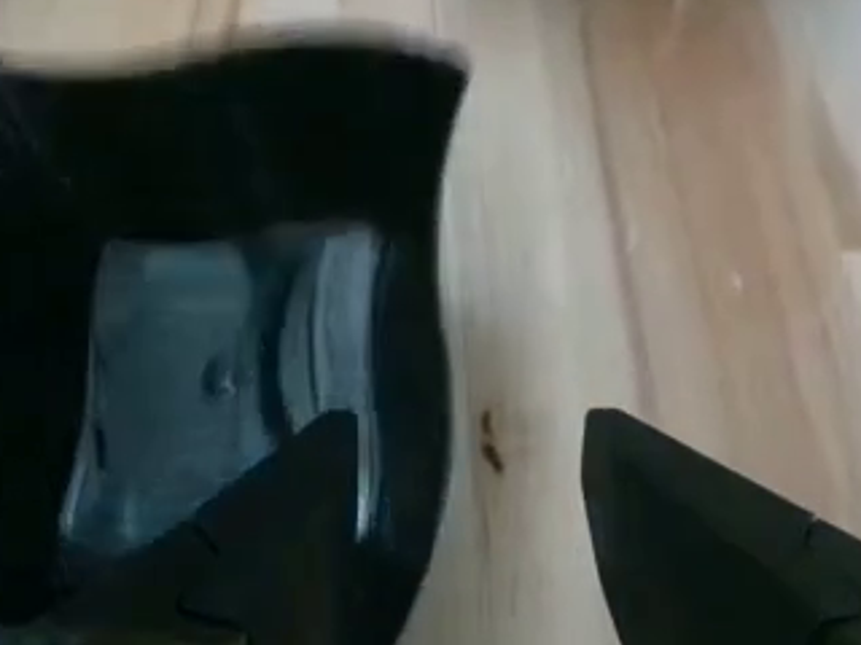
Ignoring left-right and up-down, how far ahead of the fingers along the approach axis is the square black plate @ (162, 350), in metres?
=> 0.034
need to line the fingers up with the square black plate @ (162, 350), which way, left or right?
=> left
